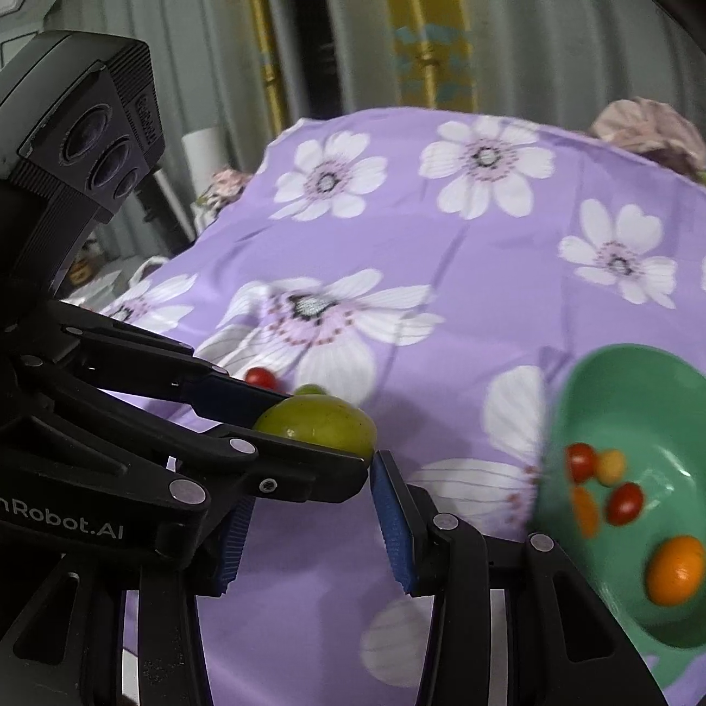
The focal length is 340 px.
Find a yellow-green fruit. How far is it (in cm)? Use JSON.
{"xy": [321, 420], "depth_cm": 10.9}
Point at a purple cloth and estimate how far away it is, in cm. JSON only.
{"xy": [426, 265], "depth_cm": 40.3}
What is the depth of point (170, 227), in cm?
131.3
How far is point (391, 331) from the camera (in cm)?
28.2
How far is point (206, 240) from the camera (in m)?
0.610
